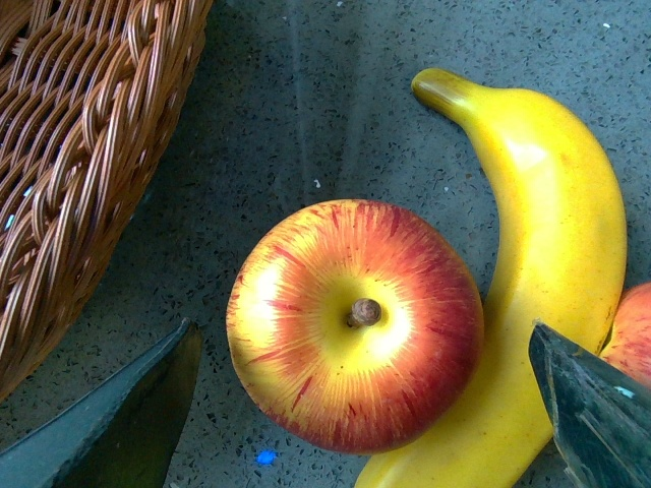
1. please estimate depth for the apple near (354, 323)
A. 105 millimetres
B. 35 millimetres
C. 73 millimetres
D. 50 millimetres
A
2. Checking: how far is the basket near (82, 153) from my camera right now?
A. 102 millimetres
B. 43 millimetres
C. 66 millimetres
A
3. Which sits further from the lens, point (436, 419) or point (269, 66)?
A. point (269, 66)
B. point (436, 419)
A
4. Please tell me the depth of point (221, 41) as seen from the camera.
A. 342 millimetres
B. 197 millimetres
B
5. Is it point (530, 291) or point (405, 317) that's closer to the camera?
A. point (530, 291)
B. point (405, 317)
B
